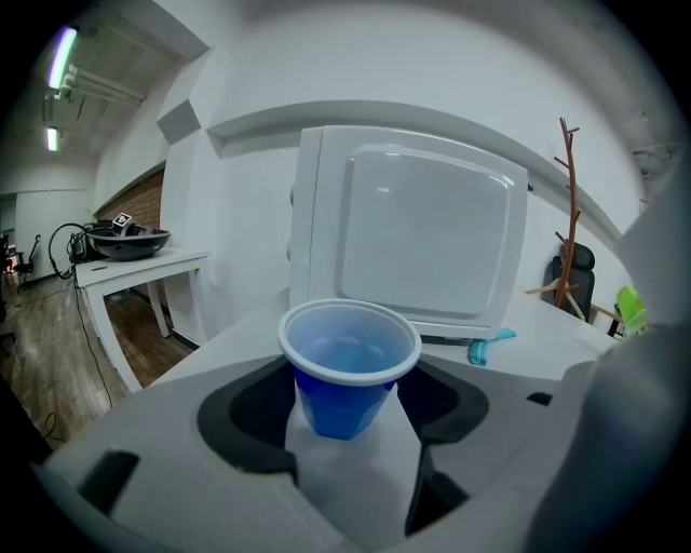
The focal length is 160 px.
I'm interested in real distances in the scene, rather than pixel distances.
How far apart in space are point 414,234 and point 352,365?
0.136 meters

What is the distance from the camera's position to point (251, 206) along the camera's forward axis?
2.617ft

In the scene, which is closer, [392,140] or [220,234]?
[392,140]

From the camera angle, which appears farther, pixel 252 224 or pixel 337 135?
pixel 252 224

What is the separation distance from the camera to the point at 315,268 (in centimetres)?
18.4

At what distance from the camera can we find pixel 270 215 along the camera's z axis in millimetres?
793

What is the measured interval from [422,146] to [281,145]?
89.4cm

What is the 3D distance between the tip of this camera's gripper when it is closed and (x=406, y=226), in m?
0.126

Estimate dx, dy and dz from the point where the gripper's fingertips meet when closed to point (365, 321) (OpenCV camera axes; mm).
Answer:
(4, -23, -12)

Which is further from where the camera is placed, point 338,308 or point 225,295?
point 225,295

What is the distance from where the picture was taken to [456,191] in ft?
0.472

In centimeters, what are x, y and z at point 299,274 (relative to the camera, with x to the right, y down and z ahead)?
(-5.5, 0.2, 19.0)

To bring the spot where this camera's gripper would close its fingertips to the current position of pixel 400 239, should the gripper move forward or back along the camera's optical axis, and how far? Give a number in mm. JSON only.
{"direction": "forward", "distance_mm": 54}

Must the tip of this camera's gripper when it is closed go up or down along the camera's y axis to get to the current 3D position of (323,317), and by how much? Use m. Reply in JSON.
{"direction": "up", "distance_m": 0.027}

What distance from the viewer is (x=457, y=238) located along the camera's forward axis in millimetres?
154

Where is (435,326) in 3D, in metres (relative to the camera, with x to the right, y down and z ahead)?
(0.110, 0.066, 0.181)

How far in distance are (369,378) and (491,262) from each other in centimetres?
19.6

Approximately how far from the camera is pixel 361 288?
182 mm

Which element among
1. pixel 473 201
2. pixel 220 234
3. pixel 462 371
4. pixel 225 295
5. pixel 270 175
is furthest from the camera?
pixel 225 295

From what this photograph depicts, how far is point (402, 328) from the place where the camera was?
0.287 ft

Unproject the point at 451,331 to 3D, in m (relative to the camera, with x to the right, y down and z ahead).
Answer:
(0.134, 0.074, 0.180)

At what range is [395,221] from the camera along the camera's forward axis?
0.161 m

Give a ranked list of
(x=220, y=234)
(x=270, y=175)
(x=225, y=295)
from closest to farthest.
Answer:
(x=270, y=175) < (x=220, y=234) < (x=225, y=295)

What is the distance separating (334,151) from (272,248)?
77.5cm

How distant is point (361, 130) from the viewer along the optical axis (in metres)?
0.146

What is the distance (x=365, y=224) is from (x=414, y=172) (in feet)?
0.248

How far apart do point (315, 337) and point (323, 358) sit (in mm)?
16
